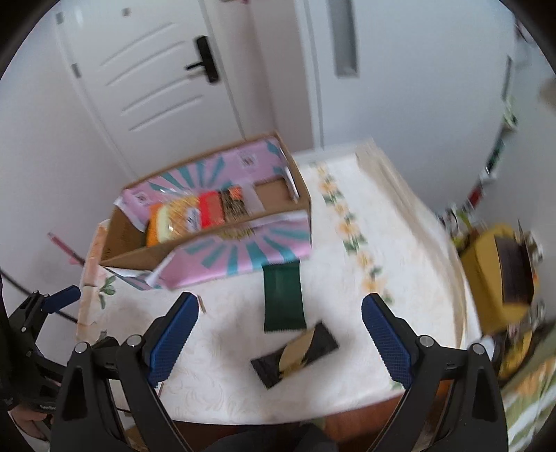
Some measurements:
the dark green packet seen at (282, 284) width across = 1.9 inches
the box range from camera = 10.1 inches
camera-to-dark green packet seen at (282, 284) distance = 10.9 inches
